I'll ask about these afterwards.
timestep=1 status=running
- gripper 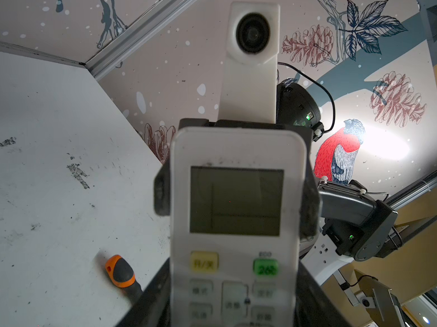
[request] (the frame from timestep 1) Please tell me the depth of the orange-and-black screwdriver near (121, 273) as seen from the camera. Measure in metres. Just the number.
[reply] 0.262
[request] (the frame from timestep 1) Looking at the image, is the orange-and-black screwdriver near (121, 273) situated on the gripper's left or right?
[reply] left
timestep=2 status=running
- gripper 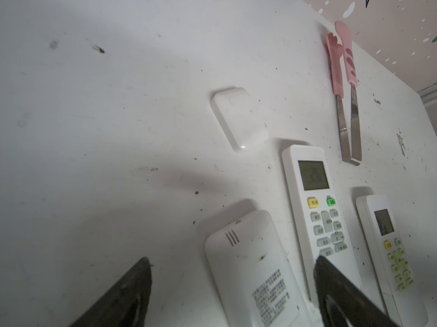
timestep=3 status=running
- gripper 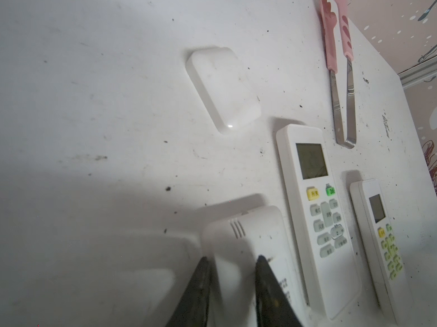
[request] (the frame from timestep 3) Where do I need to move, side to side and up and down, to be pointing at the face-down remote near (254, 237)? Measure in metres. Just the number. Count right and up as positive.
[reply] (0.013, 0.006)
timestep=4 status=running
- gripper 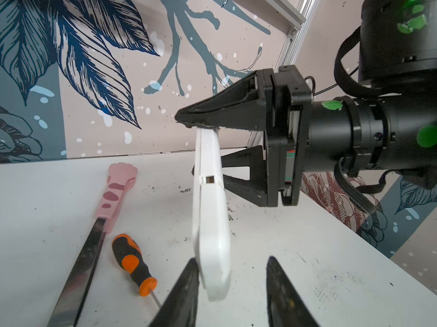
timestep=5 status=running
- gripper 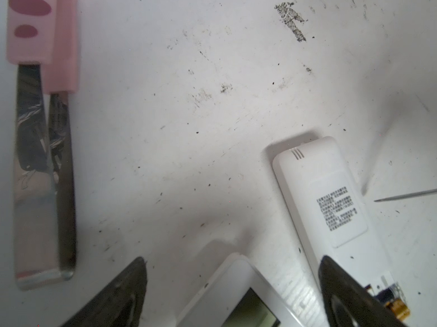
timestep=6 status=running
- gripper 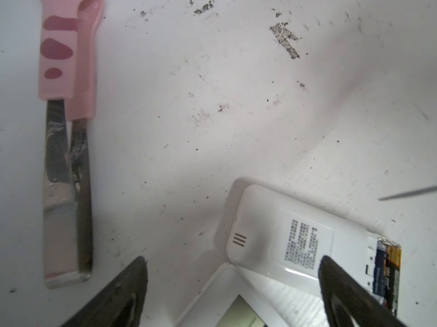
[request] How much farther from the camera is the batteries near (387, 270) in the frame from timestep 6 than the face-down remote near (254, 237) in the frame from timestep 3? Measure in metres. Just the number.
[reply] 0.035
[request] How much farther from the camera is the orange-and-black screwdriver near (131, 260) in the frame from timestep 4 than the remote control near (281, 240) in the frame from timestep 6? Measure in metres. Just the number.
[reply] 0.090
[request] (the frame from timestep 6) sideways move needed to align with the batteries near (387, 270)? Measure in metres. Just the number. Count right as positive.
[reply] 0.114
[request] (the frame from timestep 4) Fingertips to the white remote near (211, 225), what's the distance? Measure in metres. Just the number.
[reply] 0.023
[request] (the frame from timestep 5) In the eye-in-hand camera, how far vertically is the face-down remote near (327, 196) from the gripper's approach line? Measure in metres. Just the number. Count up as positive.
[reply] 0.006
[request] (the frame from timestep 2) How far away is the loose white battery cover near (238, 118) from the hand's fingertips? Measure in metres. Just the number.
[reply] 0.106
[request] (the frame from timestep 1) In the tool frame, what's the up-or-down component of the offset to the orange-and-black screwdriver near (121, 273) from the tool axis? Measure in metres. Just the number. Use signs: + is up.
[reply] -0.166
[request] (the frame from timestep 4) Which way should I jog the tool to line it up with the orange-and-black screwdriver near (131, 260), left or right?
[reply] left
